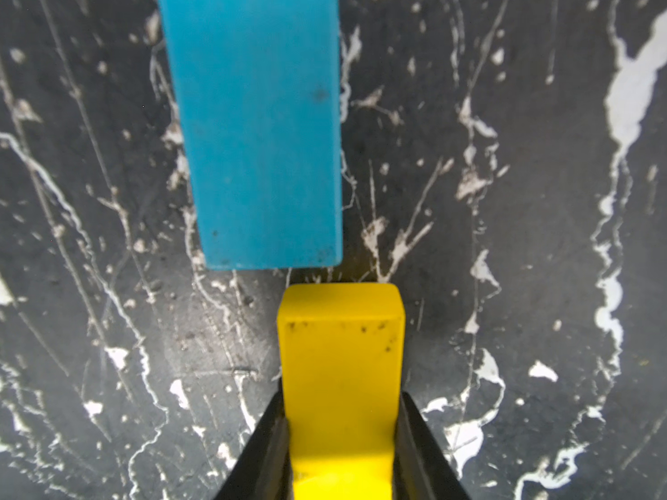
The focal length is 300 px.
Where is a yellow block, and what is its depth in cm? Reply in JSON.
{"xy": [341, 324], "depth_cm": 6.4}
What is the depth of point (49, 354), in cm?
8.6
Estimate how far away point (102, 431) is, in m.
0.096
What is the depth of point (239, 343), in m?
0.087
